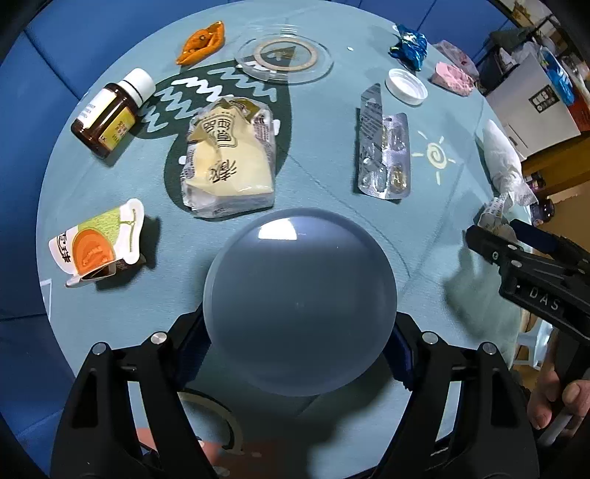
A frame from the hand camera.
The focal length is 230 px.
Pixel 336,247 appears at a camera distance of 88 millimetres.
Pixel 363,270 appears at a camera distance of 86 millimetres.
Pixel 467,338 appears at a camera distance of 106 millimetres.
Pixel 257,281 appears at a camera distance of 84 millimetres.
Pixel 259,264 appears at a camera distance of 86 millimetres.
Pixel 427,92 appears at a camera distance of 136 millimetres.
